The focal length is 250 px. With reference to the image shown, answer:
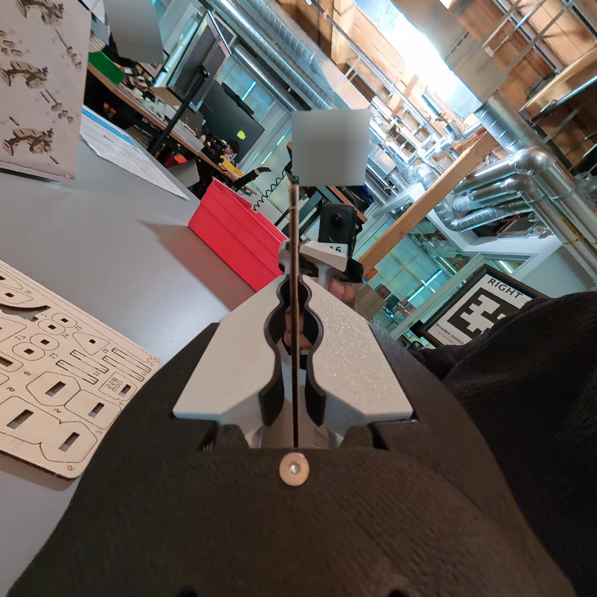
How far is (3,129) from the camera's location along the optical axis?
0.214 meters

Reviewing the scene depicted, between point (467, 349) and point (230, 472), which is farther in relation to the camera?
point (467, 349)

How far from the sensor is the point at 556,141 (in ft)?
8.208

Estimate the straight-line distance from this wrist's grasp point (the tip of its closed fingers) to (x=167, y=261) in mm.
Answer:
240

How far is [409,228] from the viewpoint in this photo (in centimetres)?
285.2

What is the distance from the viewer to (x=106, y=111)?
207.3 cm

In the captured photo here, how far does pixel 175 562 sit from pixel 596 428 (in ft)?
1.054

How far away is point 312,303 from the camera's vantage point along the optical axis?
10.6 cm

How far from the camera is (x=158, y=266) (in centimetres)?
29.7

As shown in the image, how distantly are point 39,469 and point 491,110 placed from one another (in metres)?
3.154

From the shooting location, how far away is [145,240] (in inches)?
12.63

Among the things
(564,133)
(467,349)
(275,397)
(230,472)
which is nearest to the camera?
(230,472)

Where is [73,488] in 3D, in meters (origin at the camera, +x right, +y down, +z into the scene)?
(-0.098, 0.083, 0.109)

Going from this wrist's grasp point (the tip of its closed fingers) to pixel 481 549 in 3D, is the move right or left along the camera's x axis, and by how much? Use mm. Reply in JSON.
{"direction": "right", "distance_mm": 30}

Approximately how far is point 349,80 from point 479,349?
5251mm

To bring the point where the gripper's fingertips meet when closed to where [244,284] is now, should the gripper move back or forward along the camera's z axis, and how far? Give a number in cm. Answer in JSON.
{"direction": "forward", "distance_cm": 31.7}

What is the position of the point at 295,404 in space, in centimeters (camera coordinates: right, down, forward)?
(-0.2, 6.4, 15.0)

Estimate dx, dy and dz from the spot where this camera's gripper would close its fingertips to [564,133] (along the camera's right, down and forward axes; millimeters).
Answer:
(2630, -1617, 2324)

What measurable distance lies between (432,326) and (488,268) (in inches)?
10.00

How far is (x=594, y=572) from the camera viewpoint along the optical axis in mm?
162

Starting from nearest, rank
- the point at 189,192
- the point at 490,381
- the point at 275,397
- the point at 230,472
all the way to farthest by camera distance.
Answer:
the point at 230,472 → the point at 275,397 → the point at 490,381 → the point at 189,192

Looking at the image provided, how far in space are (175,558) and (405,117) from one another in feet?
17.554

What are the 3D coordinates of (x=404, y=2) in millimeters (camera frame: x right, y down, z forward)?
(840, -2349, 1988)

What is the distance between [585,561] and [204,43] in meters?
1.619

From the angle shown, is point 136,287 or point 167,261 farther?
point 167,261

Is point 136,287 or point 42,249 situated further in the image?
point 136,287

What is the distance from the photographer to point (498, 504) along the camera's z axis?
49 millimetres
